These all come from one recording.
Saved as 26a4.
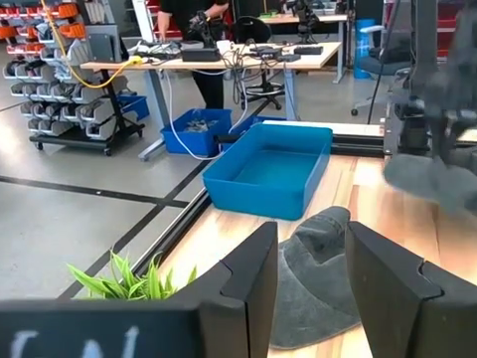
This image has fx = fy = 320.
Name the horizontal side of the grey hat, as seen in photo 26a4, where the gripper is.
left

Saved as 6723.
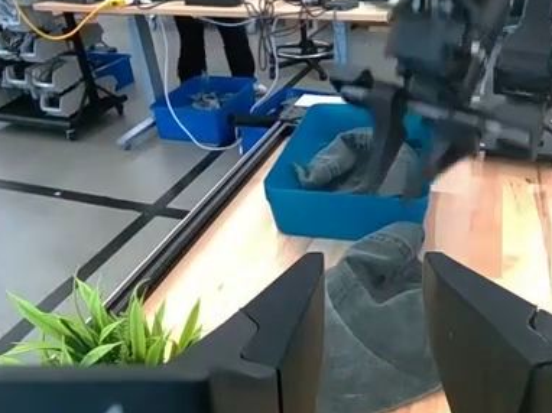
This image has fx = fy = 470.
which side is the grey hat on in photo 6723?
right

